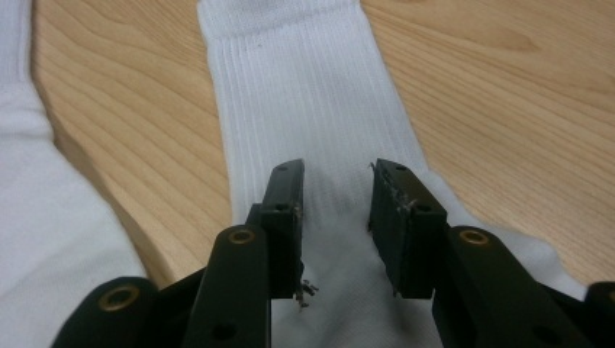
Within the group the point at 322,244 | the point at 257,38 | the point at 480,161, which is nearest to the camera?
the point at 322,244

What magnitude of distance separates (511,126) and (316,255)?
9.1 cm

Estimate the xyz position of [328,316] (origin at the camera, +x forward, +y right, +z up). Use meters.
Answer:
(0.085, 0.006, -0.039)

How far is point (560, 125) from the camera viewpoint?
0.390 feet

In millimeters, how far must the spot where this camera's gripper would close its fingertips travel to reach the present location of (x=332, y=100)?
39

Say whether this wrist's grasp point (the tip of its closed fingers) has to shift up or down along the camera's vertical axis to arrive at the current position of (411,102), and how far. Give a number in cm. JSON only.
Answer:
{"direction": "up", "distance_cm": 3.5}

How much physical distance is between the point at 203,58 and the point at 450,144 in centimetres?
11.0

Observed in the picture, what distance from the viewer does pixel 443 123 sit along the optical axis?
122 millimetres

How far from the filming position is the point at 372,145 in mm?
115

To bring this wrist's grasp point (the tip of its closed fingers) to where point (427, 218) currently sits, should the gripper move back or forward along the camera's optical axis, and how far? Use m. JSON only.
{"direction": "back", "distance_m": 0.042}

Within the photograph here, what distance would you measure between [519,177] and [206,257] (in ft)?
0.381

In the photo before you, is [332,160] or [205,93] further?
[205,93]

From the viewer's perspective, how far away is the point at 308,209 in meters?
0.097

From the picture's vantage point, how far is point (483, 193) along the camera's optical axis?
112 mm

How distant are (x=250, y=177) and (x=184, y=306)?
0.063 meters

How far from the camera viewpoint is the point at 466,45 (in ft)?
0.437

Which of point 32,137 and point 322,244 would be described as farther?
point 32,137

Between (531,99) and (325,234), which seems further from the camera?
(531,99)

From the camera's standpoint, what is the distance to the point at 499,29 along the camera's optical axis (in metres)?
0.135

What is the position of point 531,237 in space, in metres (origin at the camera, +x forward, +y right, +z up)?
(0.106, 0.076, -0.022)

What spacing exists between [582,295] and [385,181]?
0.062 meters

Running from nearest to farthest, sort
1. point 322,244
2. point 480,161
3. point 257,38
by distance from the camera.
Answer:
point 322,244, point 480,161, point 257,38

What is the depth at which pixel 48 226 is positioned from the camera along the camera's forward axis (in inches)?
4.48

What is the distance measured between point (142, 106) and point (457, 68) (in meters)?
0.133

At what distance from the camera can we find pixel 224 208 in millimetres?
117

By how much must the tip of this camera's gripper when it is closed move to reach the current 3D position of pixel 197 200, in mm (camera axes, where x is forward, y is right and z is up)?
(6, -50, -4)

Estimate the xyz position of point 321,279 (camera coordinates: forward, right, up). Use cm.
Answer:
(8.9, 0.4, -3.0)
